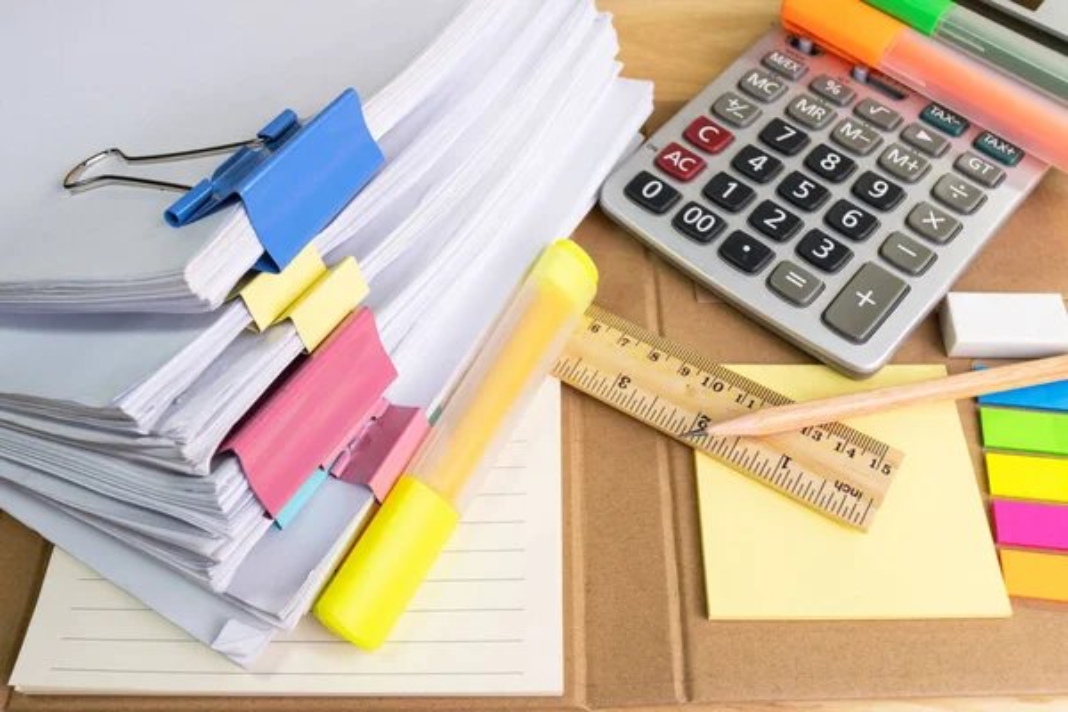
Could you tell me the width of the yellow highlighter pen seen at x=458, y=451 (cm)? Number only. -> 1.8
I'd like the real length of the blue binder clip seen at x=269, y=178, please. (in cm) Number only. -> 7.2
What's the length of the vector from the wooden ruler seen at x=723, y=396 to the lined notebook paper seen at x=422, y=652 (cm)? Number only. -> 10.9
